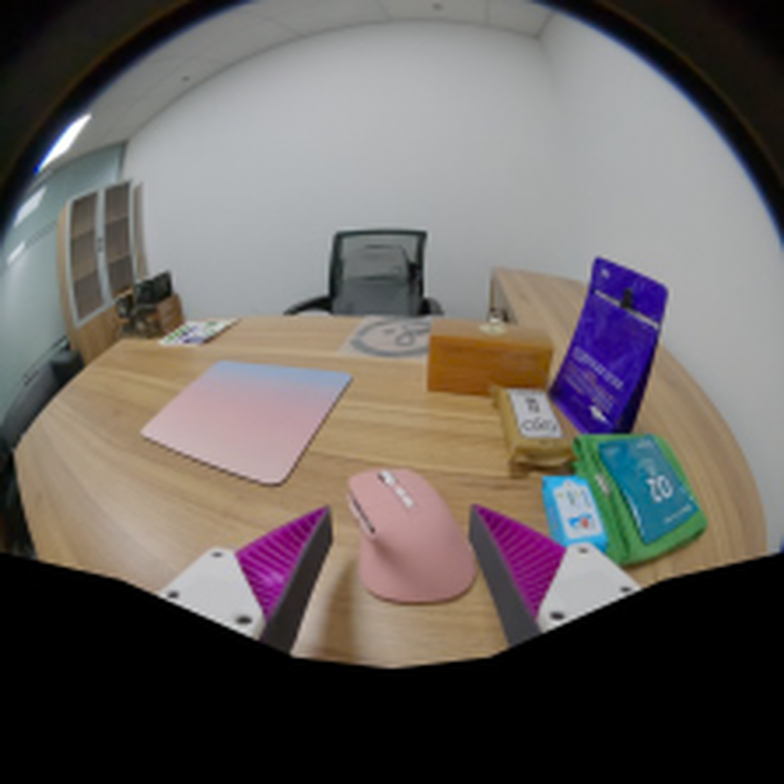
1. width check, the cardboard box at pixel (491, 355) vs 10 cm: is it wider
(Y/N)
N
2. The pink mouse mat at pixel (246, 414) is how far from the camera? In centimeters, please.
34.9 cm
3. Distance from the black office chair at pixel (376, 271) to the small box at pixel (537, 425)? In centimeters, please.
102.3 cm
4. which one is more distant the upright purple box at pixel (617, 341) or the pink computer mouse
The upright purple box
5. Nearer to camera: the wooden table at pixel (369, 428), or the small box at pixel (537, 425)?
The small box
